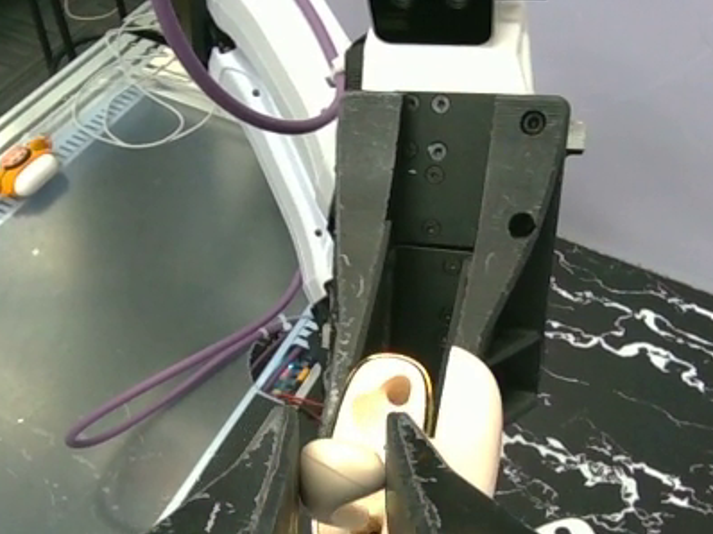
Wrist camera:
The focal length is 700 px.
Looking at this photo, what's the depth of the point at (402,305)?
Approx. 24.5 centimeters
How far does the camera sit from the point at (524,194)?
Approx. 21.4 centimeters
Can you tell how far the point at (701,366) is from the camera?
Approx. 63.8 centimeters
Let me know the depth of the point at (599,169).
Approx. 72.4 centimeters
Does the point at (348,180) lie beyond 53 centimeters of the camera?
No
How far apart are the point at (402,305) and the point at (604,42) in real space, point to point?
Approx. 48.8 centimeters
